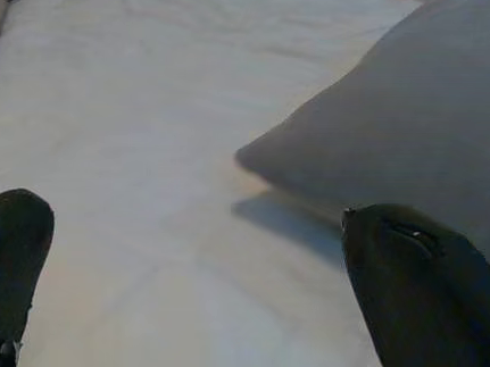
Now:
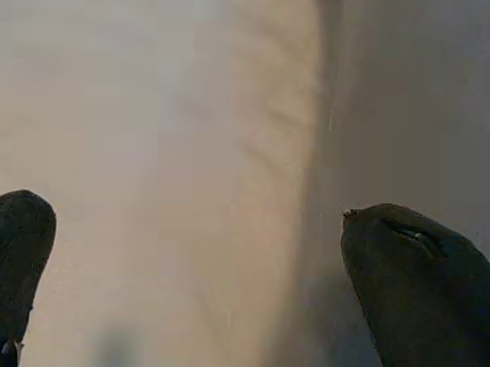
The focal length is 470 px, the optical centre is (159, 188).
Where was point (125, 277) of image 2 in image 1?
[277, 223]
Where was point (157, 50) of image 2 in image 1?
[269, 110]
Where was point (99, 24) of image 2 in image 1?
[225, 96]
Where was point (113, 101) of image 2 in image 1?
[245, 136]
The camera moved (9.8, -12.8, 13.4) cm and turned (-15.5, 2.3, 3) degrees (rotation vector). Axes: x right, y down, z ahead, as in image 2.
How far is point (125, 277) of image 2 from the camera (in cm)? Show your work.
Match in image 1: (277, 223)
Lens distortion: small
With the camera's turn undone = (277, 223) rotated by (15.5, -2.3, -3) degrees = (257, 89)
Shift in y = 89 - 277 = -188 px
Pixels from centre = 89 - 188 = -99 px
Depth = (focal length · move down - pixels from centre · move ahead) / shift = (470 · (-12.8) - (-99) · 13.4) / (-188) = (-6016 - (-1326.6)) / (-188) = -4689.4 / (-188) = 24.9 cm
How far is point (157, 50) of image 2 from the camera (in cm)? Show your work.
Match in image 1: (269, 110)
Lens distortion: small
With the camera's turn undone = (269, 110) rotated by (15.5, -2.3, -3) degrees = (250, -35)
Shift in x = 250 - 157 = 93 px
Pixels from centre = 250 - 159 = 91 px
Depth = (focal length · move right - pixels from centre · move ahead) / shift = (470 · 9.8 - 91 · 13.4) / 93 = (4606 - 1219.4) / 93 = 3386.6 / 93 = 36.4 cm
